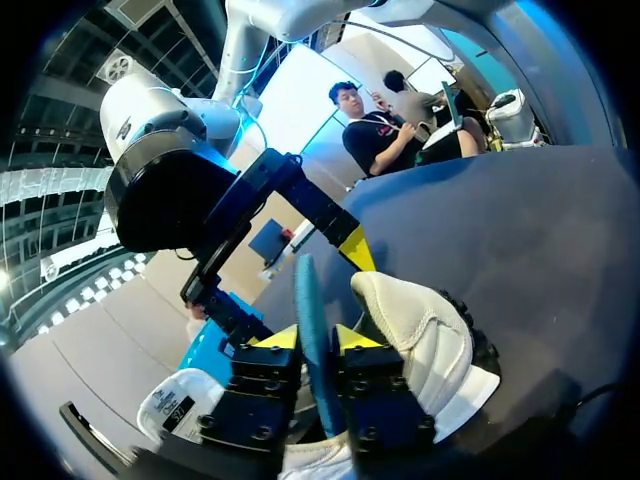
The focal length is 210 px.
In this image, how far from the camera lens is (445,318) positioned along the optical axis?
0.088 m

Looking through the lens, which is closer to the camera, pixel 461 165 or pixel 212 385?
pixel 212 385

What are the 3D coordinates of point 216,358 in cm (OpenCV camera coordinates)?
(-21.7, 24.3, 36.7)

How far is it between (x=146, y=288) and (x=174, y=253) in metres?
0.591

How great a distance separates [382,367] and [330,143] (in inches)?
79.43

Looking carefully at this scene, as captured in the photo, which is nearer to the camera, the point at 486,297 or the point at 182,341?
the point at 486,297

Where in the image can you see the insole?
(309,300)

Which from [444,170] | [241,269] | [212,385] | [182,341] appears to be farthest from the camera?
[241,269]

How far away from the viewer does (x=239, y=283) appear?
2.563 meters

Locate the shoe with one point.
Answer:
(431,340)

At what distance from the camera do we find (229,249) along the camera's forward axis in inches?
5.63

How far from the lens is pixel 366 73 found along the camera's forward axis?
1684 millimetres

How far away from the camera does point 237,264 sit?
250.3cm

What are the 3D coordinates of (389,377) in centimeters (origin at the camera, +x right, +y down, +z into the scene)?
(2.7, 5.1, 6.6)

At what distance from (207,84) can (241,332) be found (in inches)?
213.89

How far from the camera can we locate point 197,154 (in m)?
0.085

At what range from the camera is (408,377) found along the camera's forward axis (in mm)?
76

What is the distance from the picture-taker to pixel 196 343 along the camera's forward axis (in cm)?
65.4

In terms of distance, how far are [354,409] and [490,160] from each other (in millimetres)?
376
